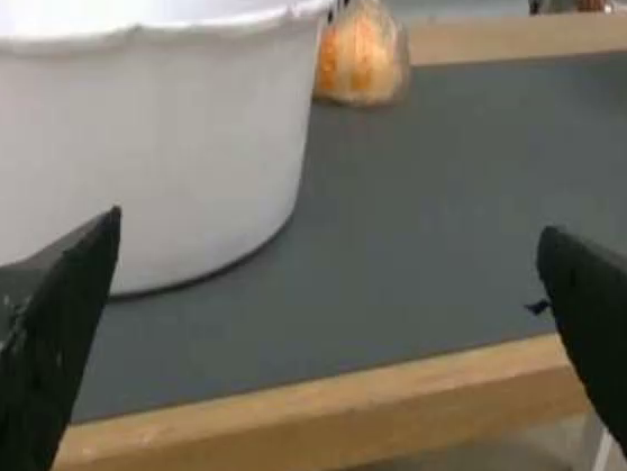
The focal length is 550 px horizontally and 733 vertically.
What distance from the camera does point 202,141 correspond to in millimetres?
241

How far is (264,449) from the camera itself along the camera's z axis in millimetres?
210

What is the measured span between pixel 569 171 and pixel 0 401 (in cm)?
37.6

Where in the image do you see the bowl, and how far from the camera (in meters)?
(105, 108), 0.217 meters

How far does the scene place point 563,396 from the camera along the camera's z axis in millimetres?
237

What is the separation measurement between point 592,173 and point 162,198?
0.29 meters

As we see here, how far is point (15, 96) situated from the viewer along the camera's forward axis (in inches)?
8.33

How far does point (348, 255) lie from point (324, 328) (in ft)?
0.17

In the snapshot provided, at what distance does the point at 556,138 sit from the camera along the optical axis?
43.0 cm

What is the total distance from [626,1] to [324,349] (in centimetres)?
226.3

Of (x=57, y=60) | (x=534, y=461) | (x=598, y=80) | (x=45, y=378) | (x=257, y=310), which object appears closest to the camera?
(x=45, y=378)

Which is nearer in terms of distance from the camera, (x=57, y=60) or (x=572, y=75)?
(x=57, y=60)

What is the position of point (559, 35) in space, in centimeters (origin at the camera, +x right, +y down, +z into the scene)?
(34.1, -20.9, 77.9)

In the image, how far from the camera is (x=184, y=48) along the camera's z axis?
8.62 inches

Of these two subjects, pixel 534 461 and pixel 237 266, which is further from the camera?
pixel 534 461

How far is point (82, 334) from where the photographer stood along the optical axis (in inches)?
4.27

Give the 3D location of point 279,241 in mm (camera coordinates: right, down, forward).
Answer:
(-19, 2, 296)

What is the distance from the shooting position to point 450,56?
667 millimetres
